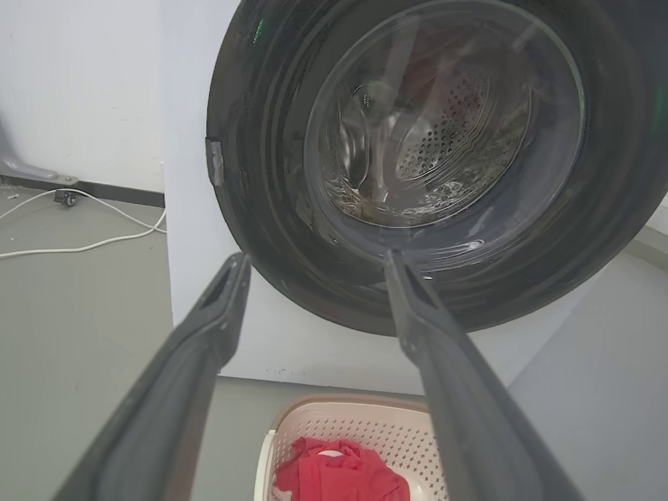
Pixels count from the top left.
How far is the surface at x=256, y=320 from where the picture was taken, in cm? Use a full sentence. The distance from the camera to the surface at x=256, y=320 is 54.0 cm.
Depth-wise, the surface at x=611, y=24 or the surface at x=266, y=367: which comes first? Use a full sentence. Between the surface at x=266, y=367 and the surface at x=611, y=24, the nearer to the camera turns out to be the surface at x=611, y=24.
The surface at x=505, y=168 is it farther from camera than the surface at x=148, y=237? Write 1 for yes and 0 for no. 0
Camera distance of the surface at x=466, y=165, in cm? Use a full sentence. In this image, the depth of the surface at x=466, y=165 is roughly 46.8 cm.
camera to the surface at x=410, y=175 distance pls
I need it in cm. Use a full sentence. The depth of the surface at x=410, y=175 is 47.7 cm.
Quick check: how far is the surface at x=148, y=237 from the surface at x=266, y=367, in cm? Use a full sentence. The actual distance between the surface at x=148, y=237 and the surface at x=266, y=367 is close to 60.2 cm.
